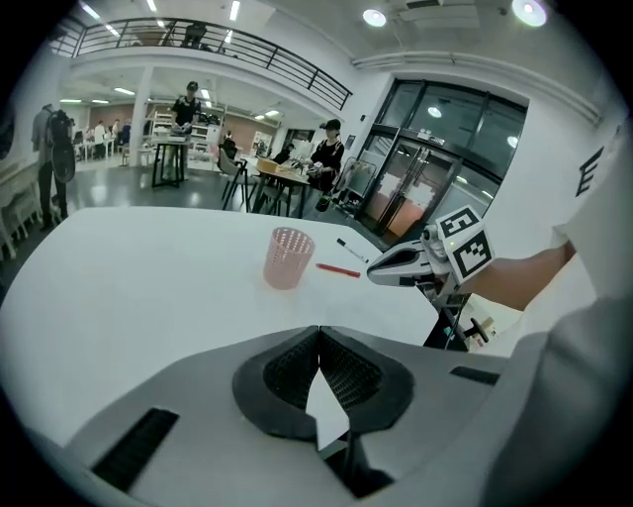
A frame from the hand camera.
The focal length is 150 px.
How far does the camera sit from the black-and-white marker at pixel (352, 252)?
574 mm
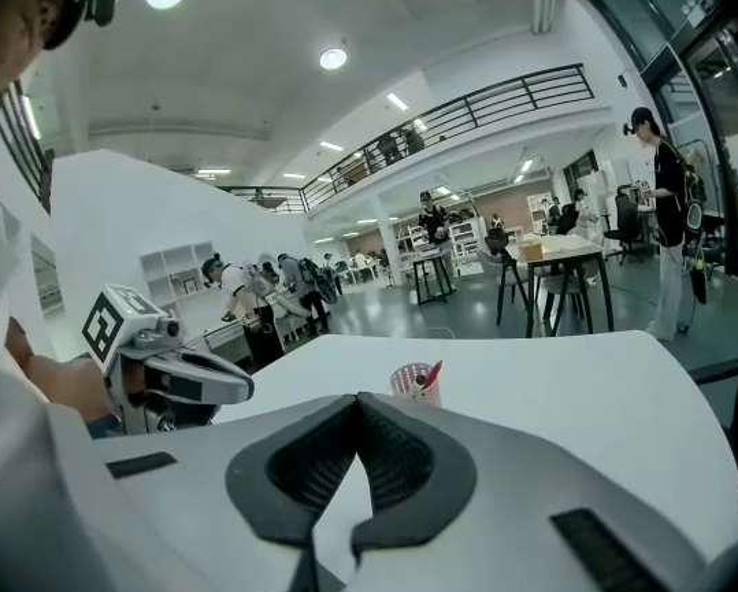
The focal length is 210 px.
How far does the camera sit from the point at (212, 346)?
2027 mm
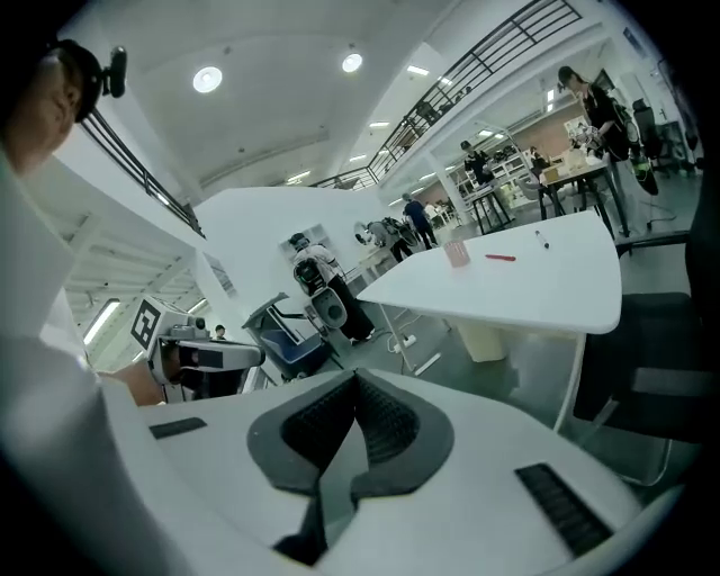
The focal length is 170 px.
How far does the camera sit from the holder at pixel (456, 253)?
623 mm
